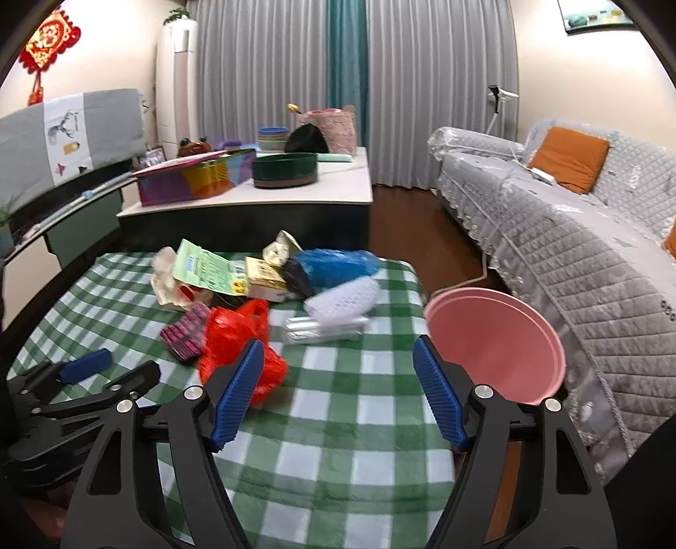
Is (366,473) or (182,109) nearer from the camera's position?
(366,473)

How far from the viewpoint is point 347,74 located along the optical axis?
5.233 ft

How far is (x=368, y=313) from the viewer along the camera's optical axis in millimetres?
324

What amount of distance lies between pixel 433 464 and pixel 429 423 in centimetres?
4.1

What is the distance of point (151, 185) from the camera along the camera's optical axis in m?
0.433

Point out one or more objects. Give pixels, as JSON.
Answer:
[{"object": "grey sofa", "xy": [592, 237]}]

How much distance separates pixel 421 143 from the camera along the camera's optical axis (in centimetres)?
191.3

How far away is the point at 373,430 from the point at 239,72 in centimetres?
256.3

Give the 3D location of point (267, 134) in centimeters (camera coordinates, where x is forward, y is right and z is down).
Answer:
(82.6, -25.9, -52.2)

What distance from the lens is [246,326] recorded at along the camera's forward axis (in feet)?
0.624

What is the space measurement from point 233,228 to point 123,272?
0.899ft

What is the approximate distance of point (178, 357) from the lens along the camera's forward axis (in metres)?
0.237

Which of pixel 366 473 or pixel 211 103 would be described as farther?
pixel 211 103

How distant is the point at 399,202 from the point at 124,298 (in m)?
1.770

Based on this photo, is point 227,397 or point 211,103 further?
point 211,103

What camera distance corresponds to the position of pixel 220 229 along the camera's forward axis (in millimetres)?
441

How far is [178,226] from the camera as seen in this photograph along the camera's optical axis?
445 mm

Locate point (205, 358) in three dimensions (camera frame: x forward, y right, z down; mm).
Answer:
(209, -122, 75)
